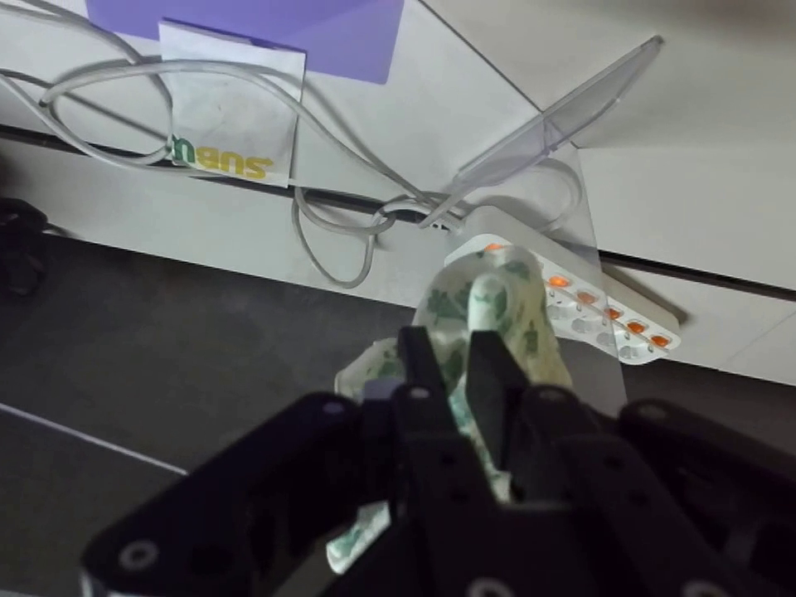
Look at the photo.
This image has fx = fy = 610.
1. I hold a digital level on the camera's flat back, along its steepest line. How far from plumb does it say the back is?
approximately 36 degrees
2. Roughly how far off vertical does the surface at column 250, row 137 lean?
approximately 86 degrees
